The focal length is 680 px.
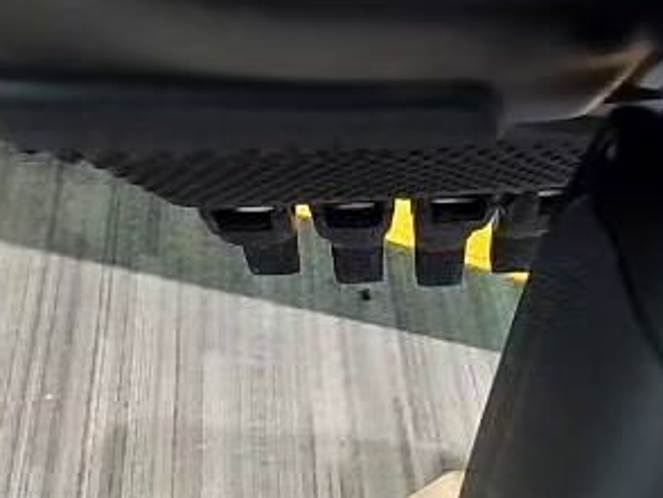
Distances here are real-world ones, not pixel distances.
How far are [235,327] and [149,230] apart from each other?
4.68 inches

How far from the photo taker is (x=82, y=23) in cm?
5.8

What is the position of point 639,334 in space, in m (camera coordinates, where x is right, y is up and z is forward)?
(0.028, -0.008, 0.060)

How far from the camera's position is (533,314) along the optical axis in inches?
2.97

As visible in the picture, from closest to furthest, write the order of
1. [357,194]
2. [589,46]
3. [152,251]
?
[589,46] < [357,194] < [152,251]

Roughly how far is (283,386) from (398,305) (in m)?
0.171

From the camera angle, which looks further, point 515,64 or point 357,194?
point 357,194

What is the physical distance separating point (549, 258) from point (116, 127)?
4.7 cm

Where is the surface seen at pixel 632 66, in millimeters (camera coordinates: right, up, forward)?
(27, 16, 59)

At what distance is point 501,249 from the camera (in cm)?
13.5

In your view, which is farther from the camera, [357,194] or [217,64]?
[357,194]

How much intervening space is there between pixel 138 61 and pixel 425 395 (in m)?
0.651

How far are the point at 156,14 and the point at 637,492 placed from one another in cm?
5.9

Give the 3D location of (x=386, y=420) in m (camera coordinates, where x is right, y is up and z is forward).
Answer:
(0.053, -0.163, 0.646)

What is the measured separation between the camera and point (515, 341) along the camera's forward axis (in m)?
0.080

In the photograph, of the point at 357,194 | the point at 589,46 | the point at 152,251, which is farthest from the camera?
the point at 152,251

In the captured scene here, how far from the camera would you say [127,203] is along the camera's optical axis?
648mm

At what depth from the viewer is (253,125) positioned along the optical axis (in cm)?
6.8

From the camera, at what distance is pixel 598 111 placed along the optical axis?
73mm

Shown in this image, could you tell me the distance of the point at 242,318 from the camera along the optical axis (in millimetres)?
635

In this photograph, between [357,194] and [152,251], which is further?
[152,251]

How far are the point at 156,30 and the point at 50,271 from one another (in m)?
0.568

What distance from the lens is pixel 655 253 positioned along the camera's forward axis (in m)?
0.060
